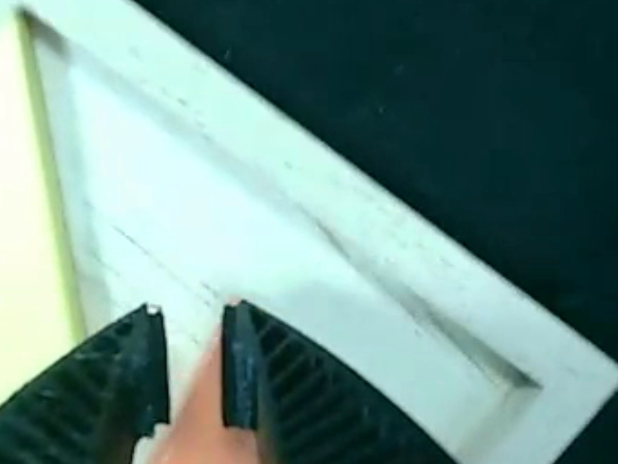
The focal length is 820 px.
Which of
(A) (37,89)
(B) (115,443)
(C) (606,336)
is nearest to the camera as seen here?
(B) (115,443)

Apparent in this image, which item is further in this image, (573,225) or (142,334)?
(573,225)

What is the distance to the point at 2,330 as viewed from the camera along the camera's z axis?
130 mm

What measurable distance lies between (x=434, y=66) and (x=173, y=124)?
0.141 ft

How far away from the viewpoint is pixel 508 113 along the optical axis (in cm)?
13.7

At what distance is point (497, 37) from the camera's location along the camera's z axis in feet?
0.443

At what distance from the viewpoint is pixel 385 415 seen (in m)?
0.107

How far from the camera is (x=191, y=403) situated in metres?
0.136

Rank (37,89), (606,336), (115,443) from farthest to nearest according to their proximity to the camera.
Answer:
(606,336) > (37,89) > (115,443)

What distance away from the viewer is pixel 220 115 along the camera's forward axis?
0.129 meters

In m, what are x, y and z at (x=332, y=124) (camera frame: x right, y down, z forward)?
(0.004, -0.018, 0.135)

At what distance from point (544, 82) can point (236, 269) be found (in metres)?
0.058

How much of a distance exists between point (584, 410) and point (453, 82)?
0.193ft

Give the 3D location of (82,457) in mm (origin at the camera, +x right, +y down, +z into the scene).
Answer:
(-27, 27, 95)

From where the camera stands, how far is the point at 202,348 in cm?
13.8

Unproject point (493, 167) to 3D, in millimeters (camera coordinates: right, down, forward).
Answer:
(30, -11, 139)

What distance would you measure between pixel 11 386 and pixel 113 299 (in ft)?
0.071

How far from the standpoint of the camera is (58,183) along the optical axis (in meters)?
0.131

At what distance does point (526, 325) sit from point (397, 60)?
48mm

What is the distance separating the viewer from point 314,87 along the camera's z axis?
0.134 m

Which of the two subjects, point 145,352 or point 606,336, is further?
point 606,336

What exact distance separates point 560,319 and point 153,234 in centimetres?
7.0
